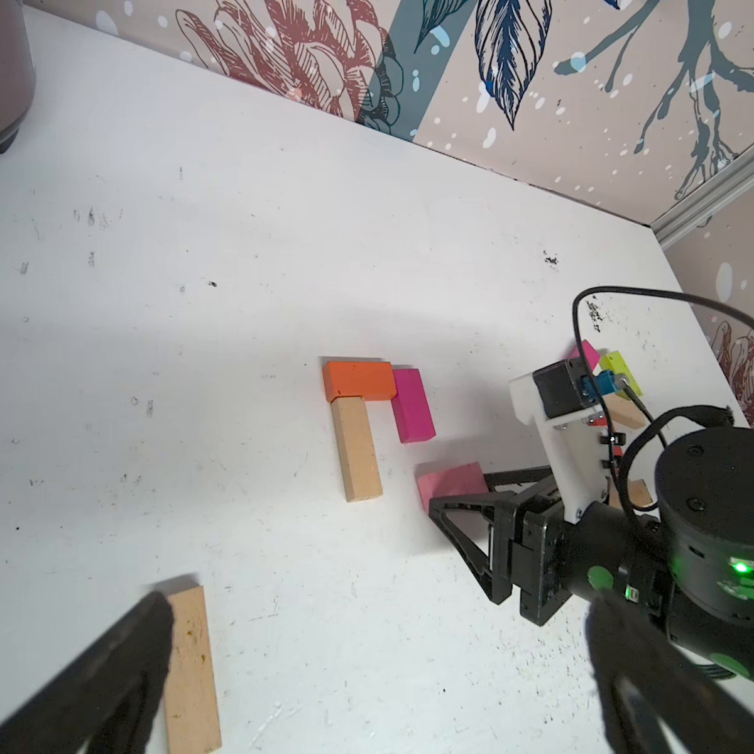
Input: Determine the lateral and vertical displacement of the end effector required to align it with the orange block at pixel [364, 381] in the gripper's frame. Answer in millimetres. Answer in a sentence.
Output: To line the gripper up with the orange block at pixel [364, 381] in its own frame, it should move 10 millimetres left and 81 millimetres down.
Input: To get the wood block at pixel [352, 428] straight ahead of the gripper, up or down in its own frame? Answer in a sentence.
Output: In gripper coordinates, the vertical direction toward the wood block at pixel [352, 428] is down.
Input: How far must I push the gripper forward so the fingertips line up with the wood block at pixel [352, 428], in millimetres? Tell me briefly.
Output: 214 millimetres forward.
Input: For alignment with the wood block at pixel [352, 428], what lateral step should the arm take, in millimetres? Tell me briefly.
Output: 19 millimetres left.
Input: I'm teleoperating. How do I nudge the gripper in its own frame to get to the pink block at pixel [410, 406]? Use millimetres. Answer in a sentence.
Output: In the gripper's frame, the offset from the fingertips to the pink block at pixel [410, 406] is 29 millimetres right, 104 millimetres down and 249 millimetres forward.
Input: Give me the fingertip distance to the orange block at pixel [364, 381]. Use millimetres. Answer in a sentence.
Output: The fingertips are 263 millimetres from the orange block at pixel [364, 381].
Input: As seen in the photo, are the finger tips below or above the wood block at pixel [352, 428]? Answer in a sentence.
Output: In the photo, the finger tips are below the wood block at pixel [352, 428].
